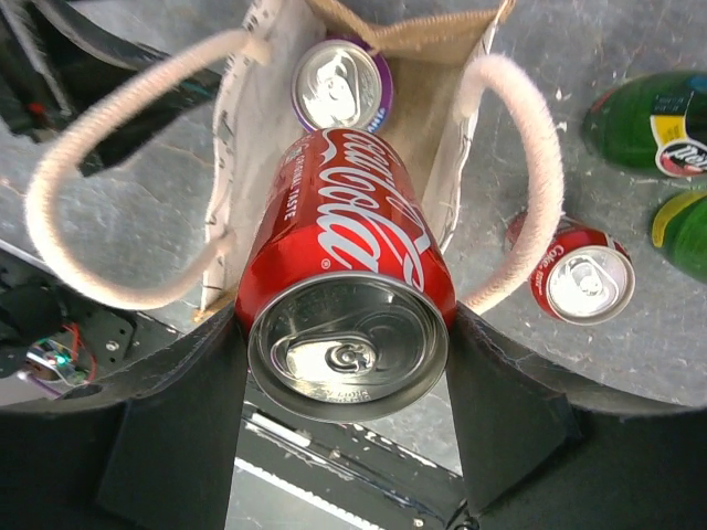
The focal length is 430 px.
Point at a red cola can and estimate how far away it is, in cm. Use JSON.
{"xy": [345, 303], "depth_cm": 11.0}
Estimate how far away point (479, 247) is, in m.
0.391
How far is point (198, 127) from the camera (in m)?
0.390
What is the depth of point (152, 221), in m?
0.424
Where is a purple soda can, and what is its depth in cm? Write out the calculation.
Location: (343, 85)
Edge pixels: (292, 83), (391, 85)
Span in pixels = √((391 - 292)² + (85 - 83)²) = 99 px
Physical span ≈ 6.0 cm
Depth = focal length × physical span / span in pixels = 430 × 6.0 / 99 = 26.1 cm
